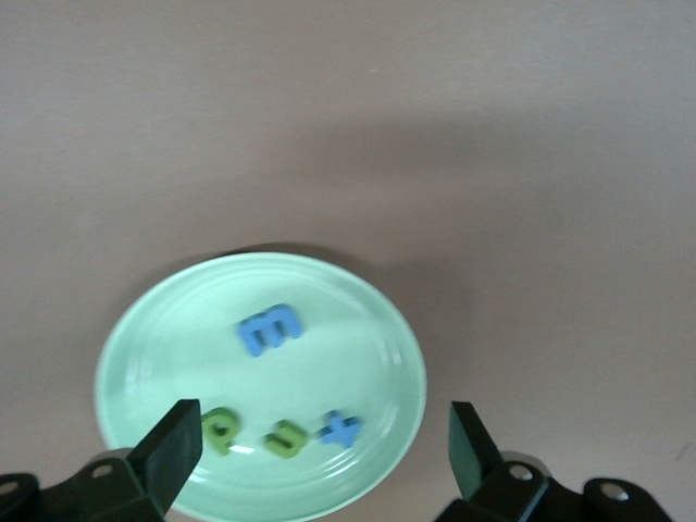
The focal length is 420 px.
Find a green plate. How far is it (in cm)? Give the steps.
Location: (191, 339)
Edges: (96, 387), (424, 387)
Apparent span = 424 - 96 = 328 px
Actual span ≈ 19.8 cm
Depth = focal length · actual span / apparent span = 420 · 19.8 / 328 = 25.4 cm
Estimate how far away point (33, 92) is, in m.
0.22
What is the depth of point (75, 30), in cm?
21.3
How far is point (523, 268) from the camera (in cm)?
28.9
